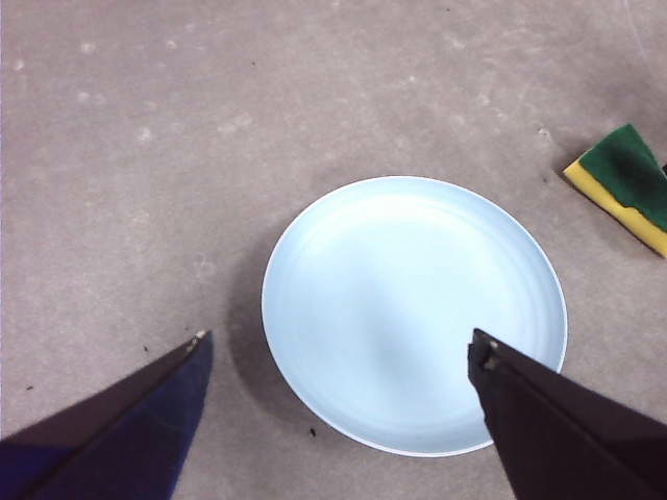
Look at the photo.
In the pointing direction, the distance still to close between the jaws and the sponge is 254 mm.
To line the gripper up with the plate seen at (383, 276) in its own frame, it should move 30 mm right and 68 mm down.
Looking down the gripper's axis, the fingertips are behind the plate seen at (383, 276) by 204 mm.
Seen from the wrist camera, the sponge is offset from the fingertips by 217 mm right.
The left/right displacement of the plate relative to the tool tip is 30 mm right.
